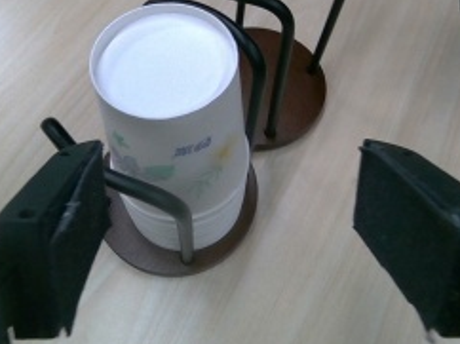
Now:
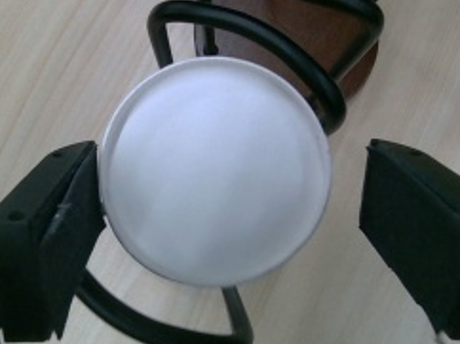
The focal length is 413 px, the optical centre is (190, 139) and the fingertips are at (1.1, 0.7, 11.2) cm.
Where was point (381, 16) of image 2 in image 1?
[291, 18]
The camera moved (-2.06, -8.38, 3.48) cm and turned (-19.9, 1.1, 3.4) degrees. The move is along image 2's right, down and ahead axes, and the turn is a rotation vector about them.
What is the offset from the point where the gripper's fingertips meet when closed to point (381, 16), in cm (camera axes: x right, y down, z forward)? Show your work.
Match in image 1: (291, 18)
Lens distortion: small
Without the rotation = (291, 18) rotated by (19.9, -1.1, -3.4) degrees = (288, -170)
Shift in y = -170 - 16 = -186 px
Pixels from centre = -170 - 139 = -309 px
Depth = (focal length × move down - pixels from centre × move ahead) / shift = (413 × (-8.38) - (-309) × 3.48) / (-186) = (-3460.94 - (-1075.32)) / (-186) = -2385.62 / (-186) = 12.8 cm
Right of the camera = (x - centre x) × depth / focal length = (381 - 190) × 12.8 / 413 = 5.9 cm
Down from the camera = (y - centre y) × depth / focal length = (16 - 139) × 12.8 / 413 = -3.8 cm
Offset = (right, down, depth) - fingertips = (5.9, -3.8, 12.8) - (1.1, 0.7, 11.2) = (4.8, -4.5, 1.6) cm
Between the fingers? no
